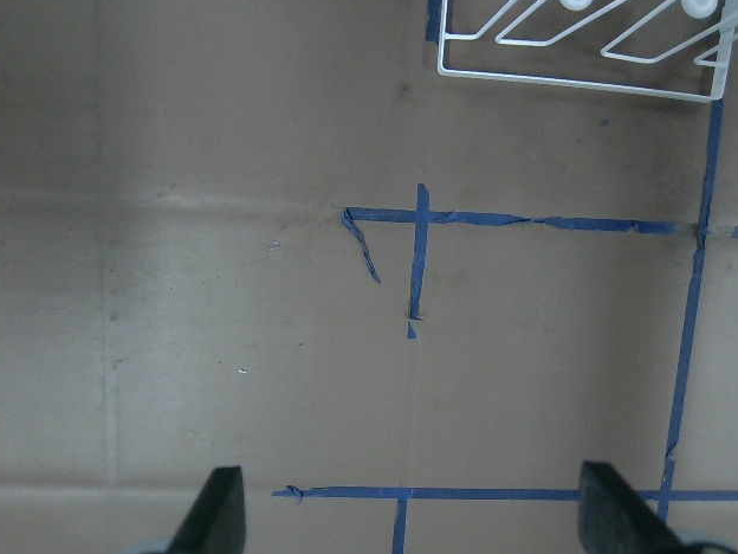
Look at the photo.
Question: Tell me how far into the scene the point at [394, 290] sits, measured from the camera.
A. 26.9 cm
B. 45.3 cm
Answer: B

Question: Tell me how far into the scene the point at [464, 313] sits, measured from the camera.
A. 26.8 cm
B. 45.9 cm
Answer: B

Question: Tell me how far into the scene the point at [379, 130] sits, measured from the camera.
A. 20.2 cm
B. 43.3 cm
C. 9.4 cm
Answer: B

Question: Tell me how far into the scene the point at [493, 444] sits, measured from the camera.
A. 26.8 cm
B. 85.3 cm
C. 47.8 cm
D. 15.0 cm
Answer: C

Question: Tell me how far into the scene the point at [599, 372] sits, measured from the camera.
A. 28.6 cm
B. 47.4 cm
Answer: B

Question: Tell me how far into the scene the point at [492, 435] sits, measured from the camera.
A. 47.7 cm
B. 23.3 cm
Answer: A

